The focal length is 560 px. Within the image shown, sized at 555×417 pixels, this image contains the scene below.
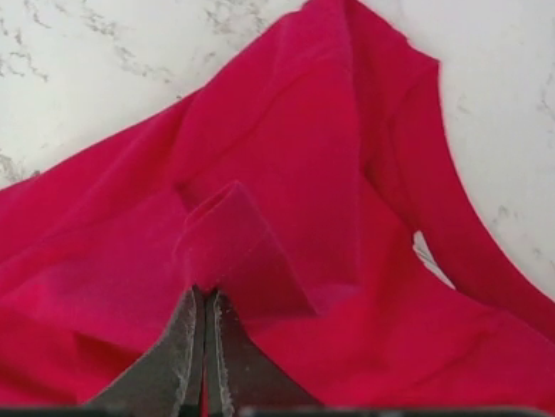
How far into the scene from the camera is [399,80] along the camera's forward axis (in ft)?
0.948

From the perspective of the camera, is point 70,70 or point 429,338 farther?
point 70,70

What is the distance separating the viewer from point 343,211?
27.2 centimetres

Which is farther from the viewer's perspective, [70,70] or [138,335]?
[70,70]

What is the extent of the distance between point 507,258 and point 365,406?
95 millimetres

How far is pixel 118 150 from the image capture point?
301 mm

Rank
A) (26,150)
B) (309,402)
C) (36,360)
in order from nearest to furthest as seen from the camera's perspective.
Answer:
(309,402) → (36,360) → (26,150)

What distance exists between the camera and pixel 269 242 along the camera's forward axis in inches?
6.23

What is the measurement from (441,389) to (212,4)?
9.14 inches

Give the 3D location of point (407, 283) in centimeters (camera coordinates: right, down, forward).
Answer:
(6.0, 3.5, 26.6)

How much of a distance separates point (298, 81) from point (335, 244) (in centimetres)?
8.4

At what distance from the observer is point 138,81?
311 millimetres

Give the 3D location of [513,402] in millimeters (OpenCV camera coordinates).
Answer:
(101, 84, 249)

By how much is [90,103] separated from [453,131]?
0.197m

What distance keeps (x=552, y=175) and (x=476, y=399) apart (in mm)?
112

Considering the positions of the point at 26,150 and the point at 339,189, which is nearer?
the point at 339,189

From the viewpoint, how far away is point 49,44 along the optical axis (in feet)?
1.056

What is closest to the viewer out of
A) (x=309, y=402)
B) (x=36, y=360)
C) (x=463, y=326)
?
(x=309, y=402)

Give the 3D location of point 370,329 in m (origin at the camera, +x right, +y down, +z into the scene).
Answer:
(0.043, 0.057, 0.265)

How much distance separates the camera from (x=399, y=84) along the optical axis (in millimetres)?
288

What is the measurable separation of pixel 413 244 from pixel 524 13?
0.129m

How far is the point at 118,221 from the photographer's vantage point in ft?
0.962

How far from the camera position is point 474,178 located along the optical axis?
0.284 m
